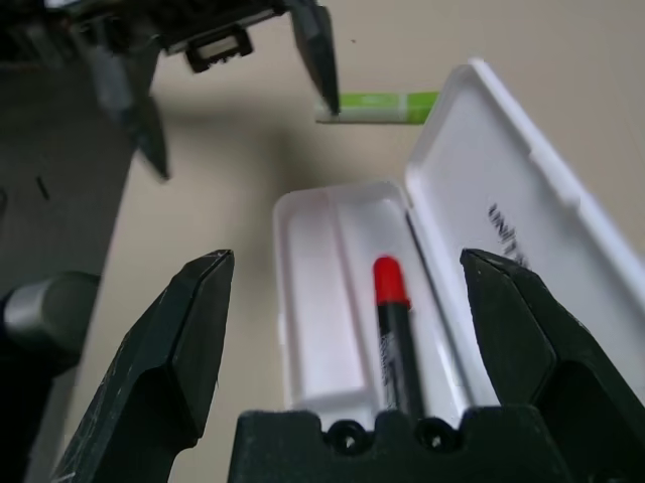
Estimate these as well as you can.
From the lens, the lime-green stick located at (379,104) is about 32.3cm away.
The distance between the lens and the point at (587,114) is 30.4cm.
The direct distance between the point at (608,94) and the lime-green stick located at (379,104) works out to 18.5cm.
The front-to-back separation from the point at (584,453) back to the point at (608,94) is 24.6cm.
